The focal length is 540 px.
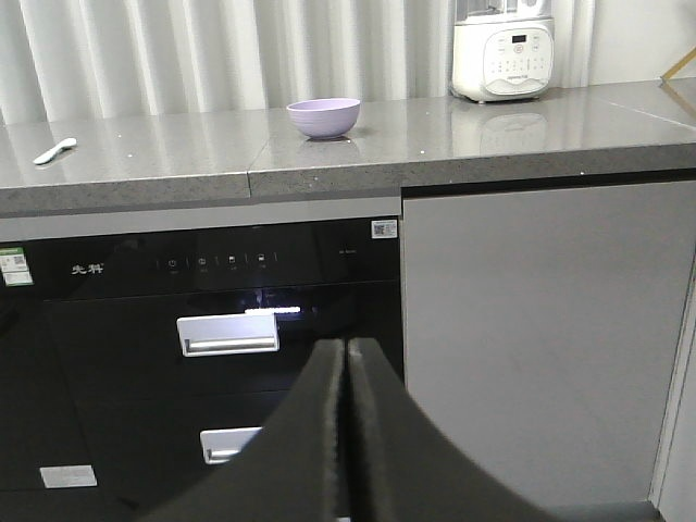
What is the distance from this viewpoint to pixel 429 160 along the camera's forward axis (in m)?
0.780

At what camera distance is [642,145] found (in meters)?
0.774

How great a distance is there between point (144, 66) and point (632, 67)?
47.40 inches

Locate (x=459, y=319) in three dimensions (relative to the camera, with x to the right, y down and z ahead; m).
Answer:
(0.186, 0.126, 0.897)

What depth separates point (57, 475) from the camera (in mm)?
1026

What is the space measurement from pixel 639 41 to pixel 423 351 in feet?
3.168

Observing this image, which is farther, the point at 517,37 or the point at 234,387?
the point at 517,37

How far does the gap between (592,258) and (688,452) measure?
0.391 m

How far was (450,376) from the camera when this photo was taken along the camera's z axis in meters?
0.943

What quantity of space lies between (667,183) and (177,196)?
0.721 m

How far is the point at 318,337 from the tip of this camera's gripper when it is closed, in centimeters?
80.4

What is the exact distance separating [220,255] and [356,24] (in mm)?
739

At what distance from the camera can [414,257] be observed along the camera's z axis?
0.851 m

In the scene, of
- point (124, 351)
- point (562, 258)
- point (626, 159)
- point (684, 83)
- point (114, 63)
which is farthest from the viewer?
point (114, 63)

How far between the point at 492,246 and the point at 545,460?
46.4 centimetres

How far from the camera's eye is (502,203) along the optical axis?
0.814m

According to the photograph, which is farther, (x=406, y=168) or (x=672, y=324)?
(x=672, y=324)

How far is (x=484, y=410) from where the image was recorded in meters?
0.973

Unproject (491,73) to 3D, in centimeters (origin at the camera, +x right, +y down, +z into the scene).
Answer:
(30.2, -35.8, 113.9)

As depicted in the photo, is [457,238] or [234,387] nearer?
[457,238]

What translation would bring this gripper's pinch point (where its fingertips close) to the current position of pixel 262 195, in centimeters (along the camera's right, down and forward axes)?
(-12.5, -10.2, 67.5)

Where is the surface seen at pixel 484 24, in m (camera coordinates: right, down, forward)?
(0.284, -0.454, 1.123)

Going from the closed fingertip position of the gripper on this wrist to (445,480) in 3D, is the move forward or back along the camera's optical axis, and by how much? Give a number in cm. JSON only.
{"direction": "back", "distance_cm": 5.3}

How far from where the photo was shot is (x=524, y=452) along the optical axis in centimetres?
101.3

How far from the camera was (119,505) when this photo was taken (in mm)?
1060

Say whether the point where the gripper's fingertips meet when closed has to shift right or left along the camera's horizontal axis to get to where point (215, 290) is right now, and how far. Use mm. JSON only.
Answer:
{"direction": "left", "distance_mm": 213}

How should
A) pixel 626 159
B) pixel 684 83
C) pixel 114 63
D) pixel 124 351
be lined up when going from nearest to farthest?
pixel 626 159 → pixel 124 351 → pixel 684 83 → pixel 114 63
